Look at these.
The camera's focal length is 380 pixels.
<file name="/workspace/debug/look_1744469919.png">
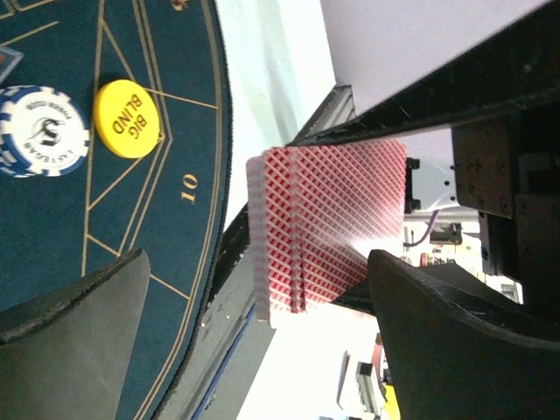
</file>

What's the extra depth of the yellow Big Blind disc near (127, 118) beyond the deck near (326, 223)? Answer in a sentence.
The yellow Big Blind disc near (127, 118) sits 9.0 centimetres further back.
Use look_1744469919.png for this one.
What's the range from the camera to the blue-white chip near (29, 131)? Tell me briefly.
Approximately 15.6 centimetres.
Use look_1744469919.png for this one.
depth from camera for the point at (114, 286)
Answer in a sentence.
It's 11.0 centimetres away.
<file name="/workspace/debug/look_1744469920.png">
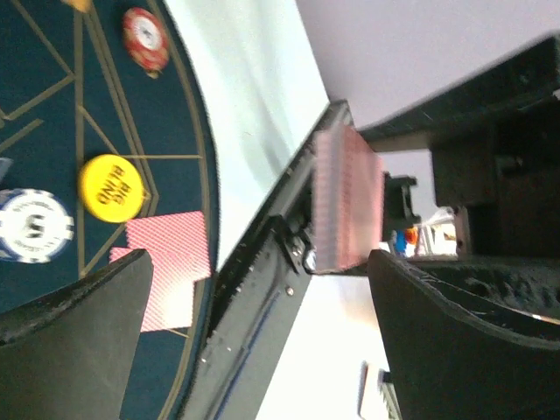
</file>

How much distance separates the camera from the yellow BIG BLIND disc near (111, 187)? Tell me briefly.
Depth: 26.9 centimetres.
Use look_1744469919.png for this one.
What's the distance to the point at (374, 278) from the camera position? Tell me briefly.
Depth: 14.2 centimetres.
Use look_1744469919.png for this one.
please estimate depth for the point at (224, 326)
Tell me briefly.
Around 35.0 centimetres.
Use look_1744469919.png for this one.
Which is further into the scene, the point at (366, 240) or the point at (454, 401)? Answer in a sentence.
The point at (366, 240) is further.
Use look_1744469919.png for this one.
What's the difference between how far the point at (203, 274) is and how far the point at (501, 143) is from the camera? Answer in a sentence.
The point at (203, 274) sits 17.4 centimetres further back.
